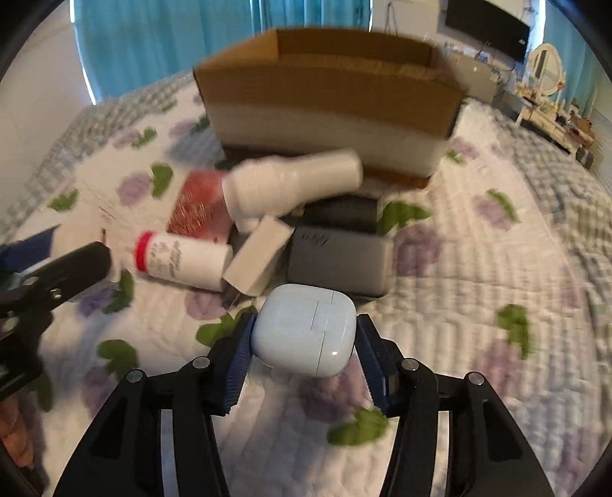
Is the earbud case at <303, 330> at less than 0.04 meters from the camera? no
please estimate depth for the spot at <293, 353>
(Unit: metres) 0.090 meters
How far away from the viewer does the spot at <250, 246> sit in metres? 0.151 meters
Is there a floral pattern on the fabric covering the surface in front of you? Yes, purple flowers.
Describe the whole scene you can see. A black gripper is around a glossy white rounded case above a quilted cover with purple flowers and green leaves. Behind it is a pile of small items, including a white bottle, a small white container with a red end and a dark grey block, with an open cardboard box beyond them. Blue curtains, a dark screen and a table with a round mirror are in the background.
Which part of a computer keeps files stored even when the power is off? The storage drive, such as an SSD.
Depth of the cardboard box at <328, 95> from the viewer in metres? 0.138 meters
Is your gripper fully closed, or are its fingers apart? Fingers apart, around a white case.
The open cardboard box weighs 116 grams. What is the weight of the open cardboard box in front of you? 116 grams
